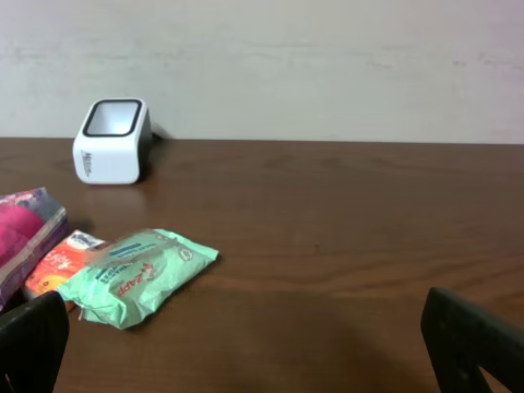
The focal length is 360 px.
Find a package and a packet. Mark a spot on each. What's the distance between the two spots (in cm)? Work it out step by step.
Package: pixel (144, 266), depth ≈ 30.4 cm
Packet: pixel (61, 263), depth ≈ 31.5 cm
Difference in the image plane ≈ 7.7 cm
Depth difference = 31.5 − 30.4 = 1.1 cm
Distance = √(difference in the image plane² + depth difference²) = √(7.7² + 1.1²) = 7.8 cm
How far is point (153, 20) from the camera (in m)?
0.517
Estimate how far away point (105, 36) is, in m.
0.535
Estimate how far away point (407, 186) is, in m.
0.470
